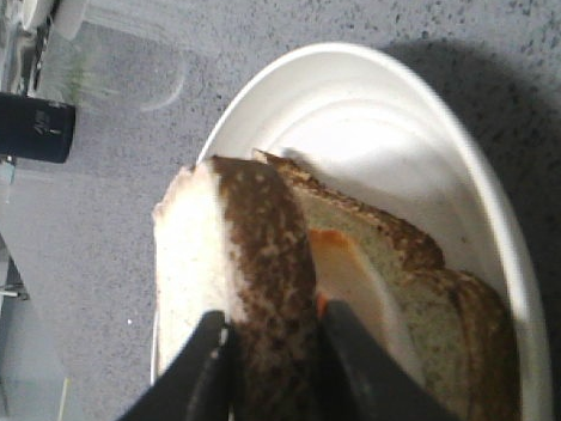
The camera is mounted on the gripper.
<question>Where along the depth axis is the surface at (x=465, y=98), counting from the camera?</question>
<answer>171 millimeters</answer>
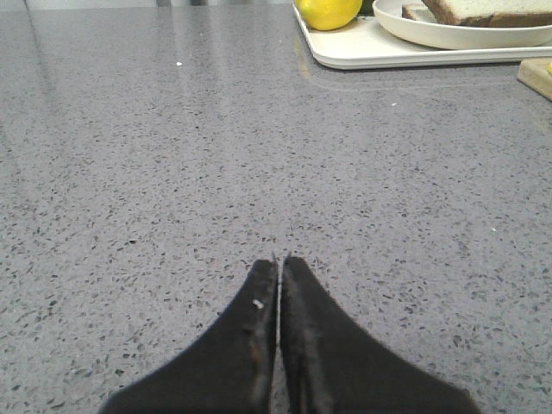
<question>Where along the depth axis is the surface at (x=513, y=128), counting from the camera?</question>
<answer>287 millimeters</answer>
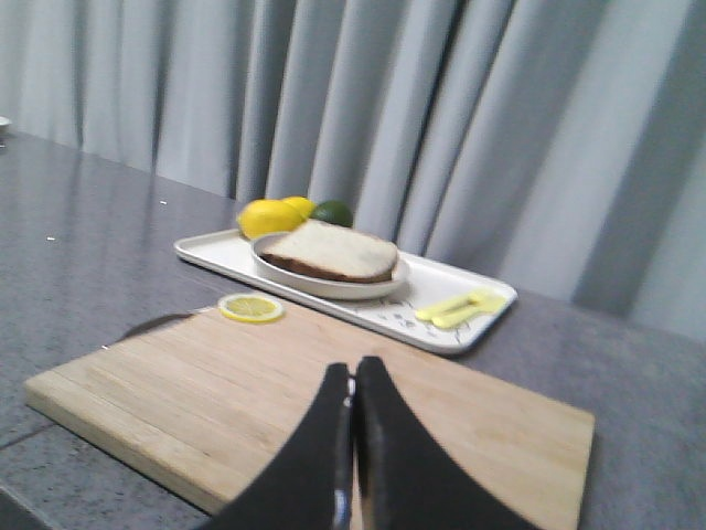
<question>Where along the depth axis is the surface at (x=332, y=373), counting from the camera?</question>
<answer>106 millimeters</answer>
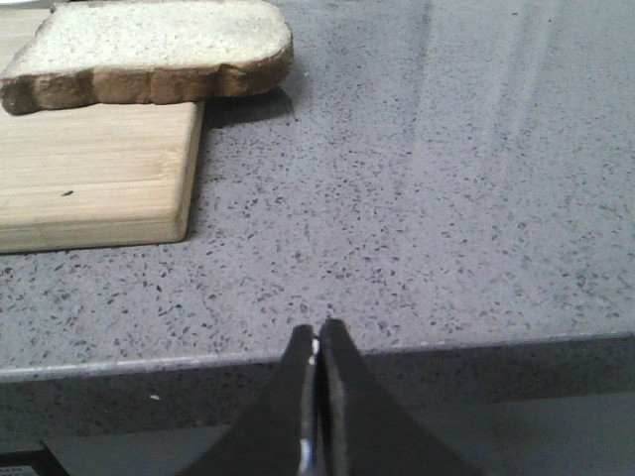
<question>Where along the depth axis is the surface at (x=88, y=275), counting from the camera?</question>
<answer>174 millimeters</answer>
